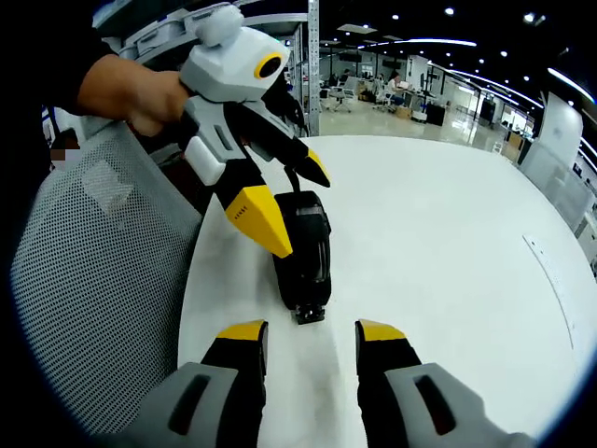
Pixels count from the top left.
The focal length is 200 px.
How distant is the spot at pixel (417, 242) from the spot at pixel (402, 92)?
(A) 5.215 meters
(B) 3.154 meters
(A) 5.215 meters

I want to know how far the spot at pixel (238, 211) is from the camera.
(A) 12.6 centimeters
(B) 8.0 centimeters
(A) 12.6 centimeters

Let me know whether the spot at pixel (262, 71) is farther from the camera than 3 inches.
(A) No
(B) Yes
(B) Yes

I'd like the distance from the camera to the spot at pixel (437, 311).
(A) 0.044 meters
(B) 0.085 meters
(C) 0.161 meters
(C) 0.161 meters

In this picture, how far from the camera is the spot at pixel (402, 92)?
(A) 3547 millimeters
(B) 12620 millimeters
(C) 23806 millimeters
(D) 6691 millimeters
(A) 3547 millimeters

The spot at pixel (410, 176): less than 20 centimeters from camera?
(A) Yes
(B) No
(B) No

